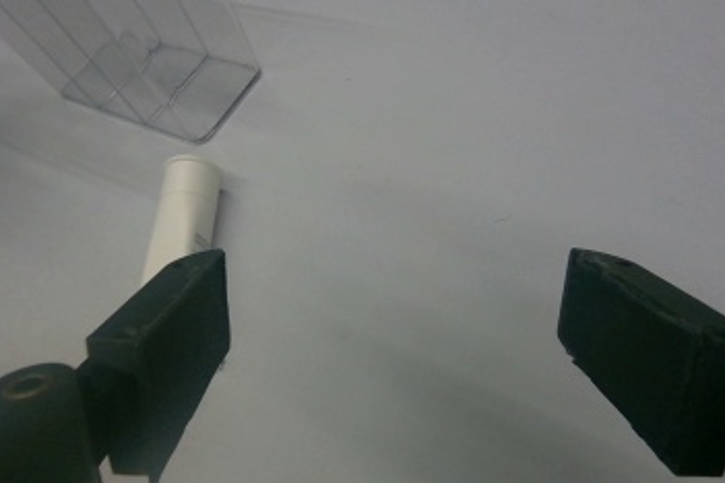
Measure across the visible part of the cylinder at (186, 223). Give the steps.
Actual size: about 2.3 cm
Edges: (156, 217), (212, 229)
Apparent size = sqrt((212 - 156)^2 + (229 - 217)^2) = 57 px
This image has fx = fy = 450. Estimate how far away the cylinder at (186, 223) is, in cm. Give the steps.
Depth = focal length * actual size / apparent size = 450 * 2.3 / 57 = 18.2 cm
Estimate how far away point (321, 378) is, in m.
0.161
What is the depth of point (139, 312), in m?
0.071
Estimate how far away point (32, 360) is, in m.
0.190
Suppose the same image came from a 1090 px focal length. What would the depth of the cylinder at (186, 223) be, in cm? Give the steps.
Depth = focal length * actual size / apparent size = 1090 * 2.3 / 57 = 44.0 cm
